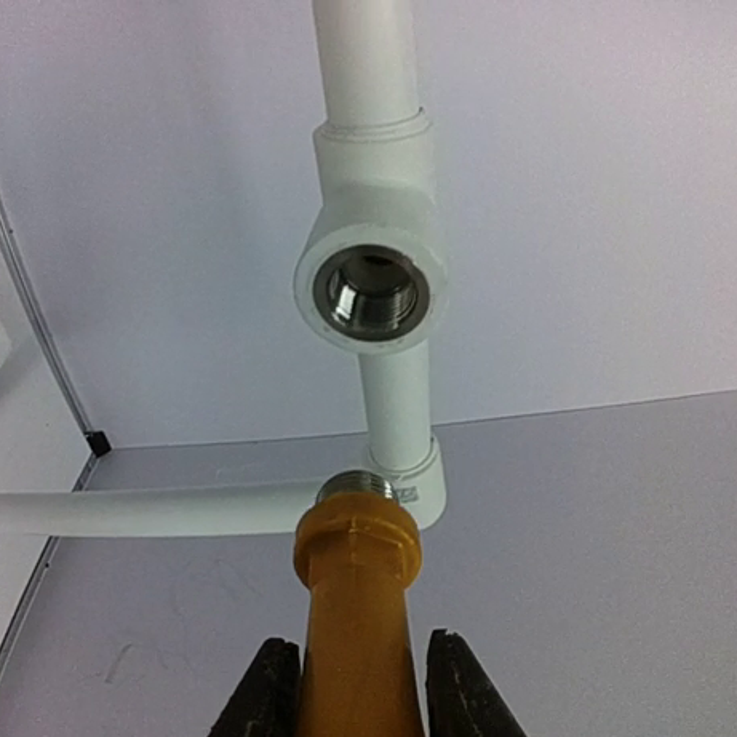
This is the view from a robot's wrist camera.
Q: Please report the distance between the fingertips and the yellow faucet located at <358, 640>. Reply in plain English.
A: The Euclidean distance from the gripper fingertips to the yellow faucet located at <358, 640> is 0.014 m.
